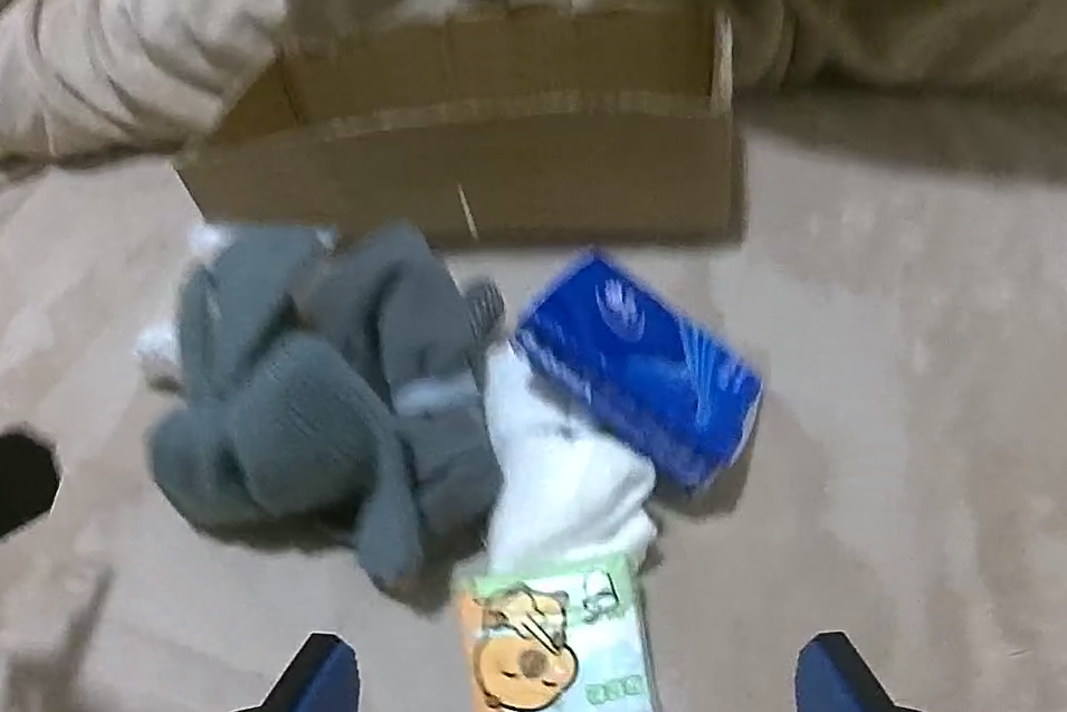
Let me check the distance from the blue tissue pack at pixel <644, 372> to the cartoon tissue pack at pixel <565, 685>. They're about 9.1 centimeters apart.
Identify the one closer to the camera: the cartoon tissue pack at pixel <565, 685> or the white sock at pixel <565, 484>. It's the cartoon tissue pack.
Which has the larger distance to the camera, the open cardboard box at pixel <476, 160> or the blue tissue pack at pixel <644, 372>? That would be the open cardboard box.
